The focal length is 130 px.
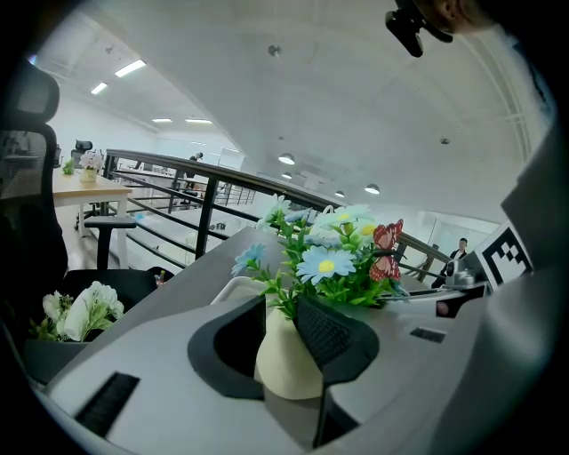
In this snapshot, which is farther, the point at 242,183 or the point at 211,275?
the point at 242,183

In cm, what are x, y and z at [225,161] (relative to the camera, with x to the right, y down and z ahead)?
(-218.4, -246.4, 452.0)

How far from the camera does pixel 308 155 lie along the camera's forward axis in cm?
489.6

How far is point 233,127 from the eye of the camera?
8.935 feet

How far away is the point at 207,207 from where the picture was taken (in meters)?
0.76

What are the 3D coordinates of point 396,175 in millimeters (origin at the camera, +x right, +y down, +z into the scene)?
(4155, -1908, 3949)

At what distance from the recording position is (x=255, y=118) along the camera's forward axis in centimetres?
305.2

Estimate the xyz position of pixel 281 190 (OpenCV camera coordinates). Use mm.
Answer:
(-13, -199, 722)

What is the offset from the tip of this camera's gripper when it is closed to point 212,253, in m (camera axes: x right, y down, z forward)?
(-0.191, 0.016, 0.211)

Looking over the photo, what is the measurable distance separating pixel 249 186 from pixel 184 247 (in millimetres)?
646

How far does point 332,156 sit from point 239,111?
3508mm

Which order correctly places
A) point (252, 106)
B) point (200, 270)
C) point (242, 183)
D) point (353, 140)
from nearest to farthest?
1. point (200, 270)
2. point (242, 183)
3. point (252, 106)
4. point (353, 140)

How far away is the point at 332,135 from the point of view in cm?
344.8

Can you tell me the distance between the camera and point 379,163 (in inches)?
150.42

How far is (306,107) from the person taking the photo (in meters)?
2.67

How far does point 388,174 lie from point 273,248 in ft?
19.00

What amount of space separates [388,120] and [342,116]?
112.6 centimetres

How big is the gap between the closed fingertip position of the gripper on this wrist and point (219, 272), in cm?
21.9

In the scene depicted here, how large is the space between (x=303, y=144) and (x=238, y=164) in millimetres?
2497

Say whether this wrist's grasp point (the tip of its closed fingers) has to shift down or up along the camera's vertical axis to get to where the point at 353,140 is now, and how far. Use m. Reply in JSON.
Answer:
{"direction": "up", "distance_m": 2.639}

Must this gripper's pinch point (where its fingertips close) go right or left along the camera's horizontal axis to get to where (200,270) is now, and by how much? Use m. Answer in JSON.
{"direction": "left", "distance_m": 0.180}

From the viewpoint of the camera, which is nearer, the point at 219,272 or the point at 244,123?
the point at 219,272

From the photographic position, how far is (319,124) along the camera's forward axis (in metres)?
3.18

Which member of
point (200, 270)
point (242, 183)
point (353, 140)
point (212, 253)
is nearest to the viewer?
point (200, 270)

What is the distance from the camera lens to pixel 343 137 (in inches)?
132.74

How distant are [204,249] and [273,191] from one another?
58.6 cm
